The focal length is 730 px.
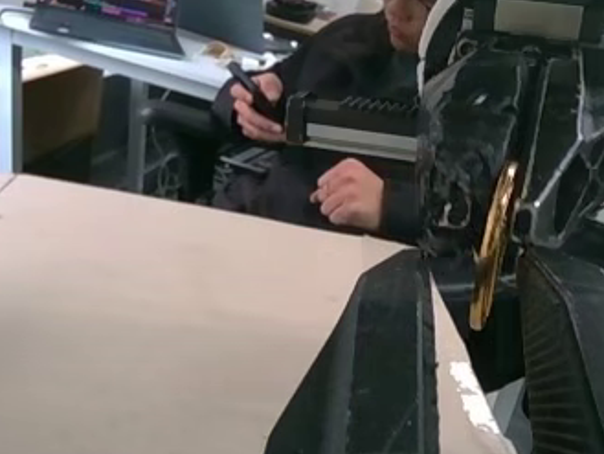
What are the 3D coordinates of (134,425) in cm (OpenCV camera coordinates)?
(-8.5, 10.2, 38.4)

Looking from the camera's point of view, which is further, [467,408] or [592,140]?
[467,408]

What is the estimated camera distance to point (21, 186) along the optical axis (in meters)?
0.664

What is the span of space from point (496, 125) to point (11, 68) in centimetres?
139.2

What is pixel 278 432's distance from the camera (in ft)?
0.224

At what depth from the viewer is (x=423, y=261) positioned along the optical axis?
0.298ft

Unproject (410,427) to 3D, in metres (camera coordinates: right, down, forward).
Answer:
(0.009, 0.017, 0.062)

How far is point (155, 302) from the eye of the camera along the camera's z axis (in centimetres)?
51.4

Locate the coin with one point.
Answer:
(494, 238)

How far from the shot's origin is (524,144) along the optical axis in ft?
0.381

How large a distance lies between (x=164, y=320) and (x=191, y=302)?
0.036 metres

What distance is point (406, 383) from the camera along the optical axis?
6.7cm

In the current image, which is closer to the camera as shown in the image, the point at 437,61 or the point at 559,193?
the point at 559,193

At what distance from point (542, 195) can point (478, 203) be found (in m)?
0.012

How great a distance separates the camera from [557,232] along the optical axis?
4.82 inches

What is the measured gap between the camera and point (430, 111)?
130 mm

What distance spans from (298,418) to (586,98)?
10.6 centimetres

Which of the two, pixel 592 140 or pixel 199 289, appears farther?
pixel 199 289

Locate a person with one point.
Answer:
[327,63]
